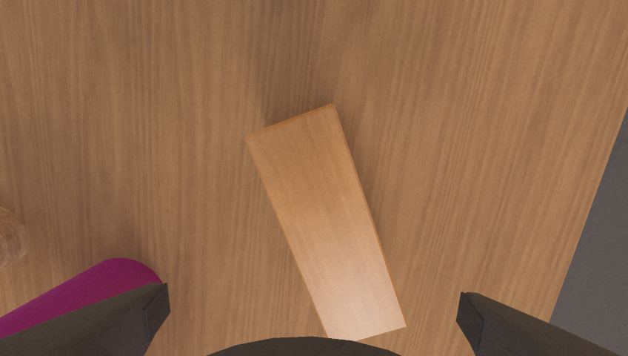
Distance-wise, which is closer to the fingertips: the spot at x=465, y=142 or the block?
block
how much to move the arm left or right and up or down so it lines up with the spot at x=330, y=100
[cm] Round it. Use signs: + is right and up.
[1, 7]
How far should you strafe to line up with the spot at x=107, y=238? [cm] Round it. Positive means right.
-13
Compute the distance along the gripper's forward axis from the finger tips to the spot at x=107, y=238. [cm] Round it.
8
